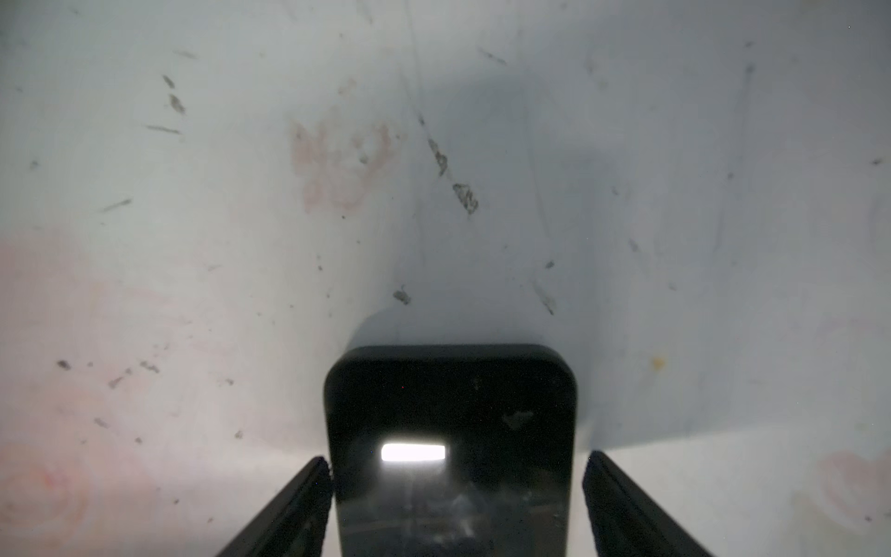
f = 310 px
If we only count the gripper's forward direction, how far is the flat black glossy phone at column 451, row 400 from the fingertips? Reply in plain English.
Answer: 0.5 centimeters from the fingertips.
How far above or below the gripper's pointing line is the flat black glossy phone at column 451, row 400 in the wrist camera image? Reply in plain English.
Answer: That's 2.0 centimeters up, gripper frame.
